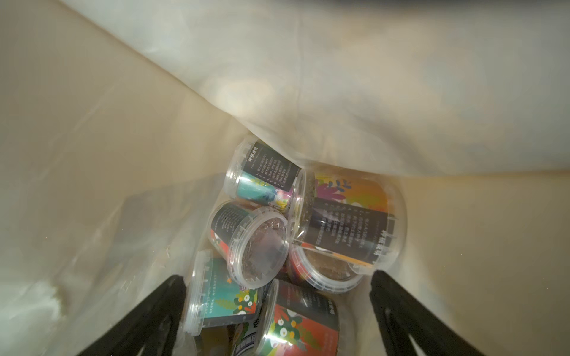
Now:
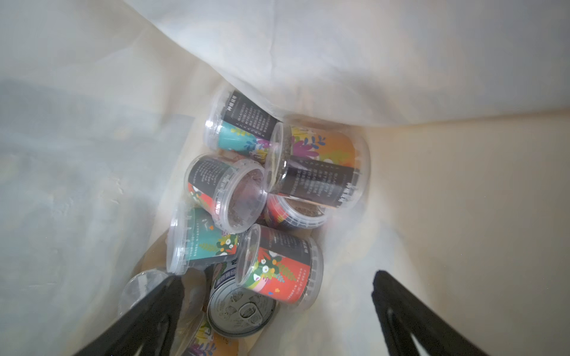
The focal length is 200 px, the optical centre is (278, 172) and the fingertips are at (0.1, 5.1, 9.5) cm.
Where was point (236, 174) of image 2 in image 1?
[252, 223]
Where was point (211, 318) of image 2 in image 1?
out of view
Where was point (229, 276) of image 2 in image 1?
[250, 343]
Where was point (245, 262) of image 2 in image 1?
[264, 324]
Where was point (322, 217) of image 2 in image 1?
[351, 281]
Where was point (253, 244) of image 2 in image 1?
[271, 301]
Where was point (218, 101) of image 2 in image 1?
[240, 152]
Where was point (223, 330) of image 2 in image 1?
out of view
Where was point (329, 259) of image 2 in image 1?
[363, 327]
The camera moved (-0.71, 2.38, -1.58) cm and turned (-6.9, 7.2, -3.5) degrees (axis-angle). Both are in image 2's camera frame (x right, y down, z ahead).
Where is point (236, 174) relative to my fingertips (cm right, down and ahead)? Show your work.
Same point in image 1: (252, 223)
Lens distortion: small, but non-square pixels can throw off triangulation
Depth by eye ~ 18.9 cm
Right of the camera = (x - centre x) * depth / focal length = (236 - 278) * 18.9 / 200 = -4.0 cm
Down from the camera = (y - centre y) * depth / focal length = (174 - 172) * 18.9 / 200 = 0.2 cm
From the fingertips = (right, down, depth) - fingertips = (-4.0, 0.2, 18.9) - (0.1, 5.1, 9.5) = (-4.1, -4.9, 9.4) cm
Between the fingers? no
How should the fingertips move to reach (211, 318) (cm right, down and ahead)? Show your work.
Same point in image 1: out of view, so can't triangulate
Depth by eye ~ 22.4 cm
Right of the camera ~ -7.6 cm
Down from the camera ~ 15.3 cm
From the fingertips = (right, down, depth) - fingertips = (-7.6, 15.3, 22.4) - (0.1, 5.1, 9.5) = (-7.7, 10.2, 12.9) cm
Between the fingers? no
